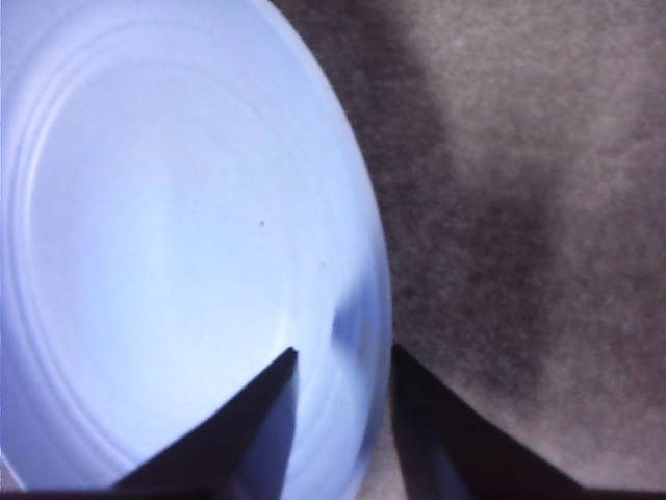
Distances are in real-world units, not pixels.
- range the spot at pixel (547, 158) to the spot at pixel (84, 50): 5.7 inches
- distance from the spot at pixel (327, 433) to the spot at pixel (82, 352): 4.0 inches
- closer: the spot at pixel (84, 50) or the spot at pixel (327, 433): the spot at pixel (327, 433)
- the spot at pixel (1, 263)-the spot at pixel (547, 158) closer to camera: the spot at pixel (547, 158)
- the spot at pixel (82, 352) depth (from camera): 6.9 inches
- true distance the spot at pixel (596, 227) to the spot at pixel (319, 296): 2.7 inches
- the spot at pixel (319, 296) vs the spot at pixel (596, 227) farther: the spot at pixel (319, 296)
